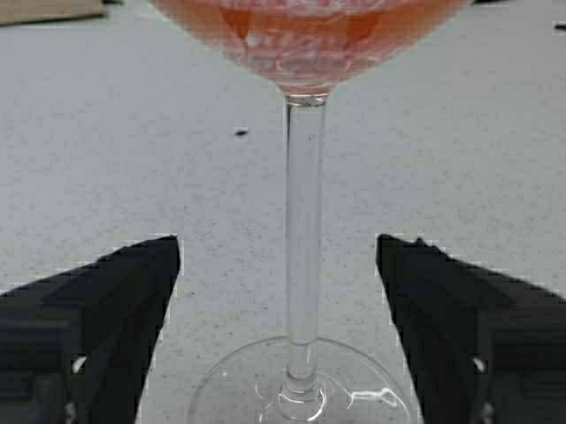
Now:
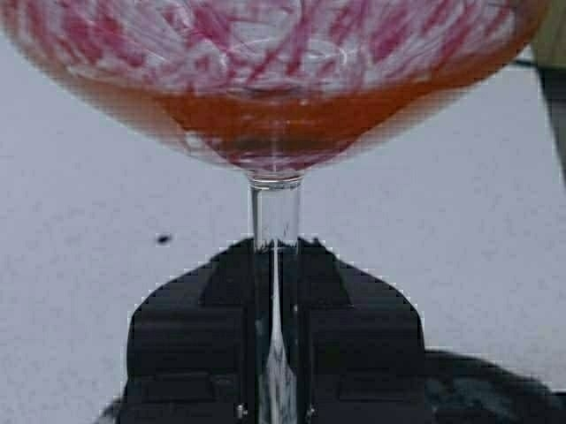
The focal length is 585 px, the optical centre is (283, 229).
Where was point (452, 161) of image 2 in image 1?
[510, 66]
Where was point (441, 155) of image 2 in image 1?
[500, 63]
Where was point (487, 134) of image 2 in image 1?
[547, 51]
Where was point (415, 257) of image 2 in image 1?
[472, 117]
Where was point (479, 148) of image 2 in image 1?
[538, 58]
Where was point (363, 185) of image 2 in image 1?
[423, 81]
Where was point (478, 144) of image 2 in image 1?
[537, 56]
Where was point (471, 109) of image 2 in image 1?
[531, 37]
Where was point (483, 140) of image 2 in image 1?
[542, 54]
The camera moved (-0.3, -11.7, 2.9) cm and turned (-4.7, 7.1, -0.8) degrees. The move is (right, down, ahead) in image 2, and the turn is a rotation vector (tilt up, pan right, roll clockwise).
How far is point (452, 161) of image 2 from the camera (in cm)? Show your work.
In image 1: (510, 66)
Lens distortion: small
Corrected for the turn = (510, 66) rotated by (4.7, -7.1, 0.8) degrees = (437, 23)
Disparity in y = 23 − 161 = -138 px
Pixels from centre = 23 − 229 = -206 px
Depth = (focal length × move down − pixels from centre × move ahead) / disparity = (585 × (-11.7) − (-206) × 2.9) / (-138) = (-6844.5 − (-597.4)) / (-138) = -6247.1 / (-138) = 45.3 cm
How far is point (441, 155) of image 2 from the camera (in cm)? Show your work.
In image 1: (500, 63)
Lens distortion: small
Corrected for the turn = (500, 63) rotated by (4.7, -7.1, 0.8) degrees = (428, 20)
Disparity in y = 20 − 155 = -135 px
Pixels from centre = 20 − 229 = -209 px
Depth = (focal length × move down − pixels from centre × move ahead) / disparity = (585 × (-11.7) − (-209) × 2.9) / (-135) = (-6844.5 − (-606.1)) / (-135) = -6238.4 / (-135) = 46.2 cm
